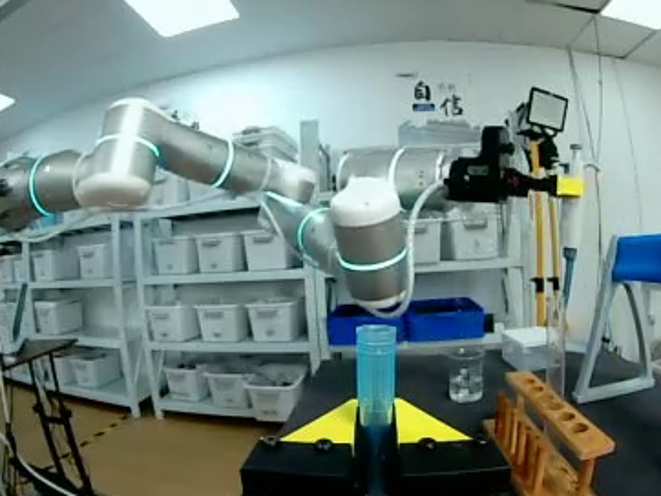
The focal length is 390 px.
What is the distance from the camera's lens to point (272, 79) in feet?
9.115

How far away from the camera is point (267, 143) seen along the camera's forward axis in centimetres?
218.5

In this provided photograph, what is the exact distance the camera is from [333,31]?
2.509 m

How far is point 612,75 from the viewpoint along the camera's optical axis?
2.353 m

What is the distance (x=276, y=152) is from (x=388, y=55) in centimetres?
122.0

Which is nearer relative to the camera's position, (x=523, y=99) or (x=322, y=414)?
(x=322, y=414)

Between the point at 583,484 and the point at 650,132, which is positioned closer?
the point at 583,484

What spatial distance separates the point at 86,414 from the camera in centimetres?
222.1

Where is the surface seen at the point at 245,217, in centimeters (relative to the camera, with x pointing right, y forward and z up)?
(-59.7, 265.9, 21.3)

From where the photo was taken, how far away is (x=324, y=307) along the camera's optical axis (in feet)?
6.969

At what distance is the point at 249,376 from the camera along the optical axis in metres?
2.147

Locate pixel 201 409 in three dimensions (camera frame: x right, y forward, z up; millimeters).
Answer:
(-854, 2234, -1019)

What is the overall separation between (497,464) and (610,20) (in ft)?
10.429

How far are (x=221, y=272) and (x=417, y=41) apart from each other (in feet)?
7.185

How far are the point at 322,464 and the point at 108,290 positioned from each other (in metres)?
3.422

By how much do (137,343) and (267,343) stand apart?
3.976ft

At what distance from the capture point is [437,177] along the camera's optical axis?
53.2cm

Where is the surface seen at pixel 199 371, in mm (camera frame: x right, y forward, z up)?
(-858, 2300, -776)

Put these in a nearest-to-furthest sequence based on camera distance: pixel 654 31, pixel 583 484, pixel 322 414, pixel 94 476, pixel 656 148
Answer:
pixel 583 484 → pixel 322 414 → pixel 94 476 → pixel 654 31 → pixel 656 148

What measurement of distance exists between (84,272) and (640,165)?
4.326 meters

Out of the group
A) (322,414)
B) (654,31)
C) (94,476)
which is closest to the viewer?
(322,414)

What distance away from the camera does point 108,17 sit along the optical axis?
6.325 ft

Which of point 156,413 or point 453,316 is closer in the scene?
point 453,316
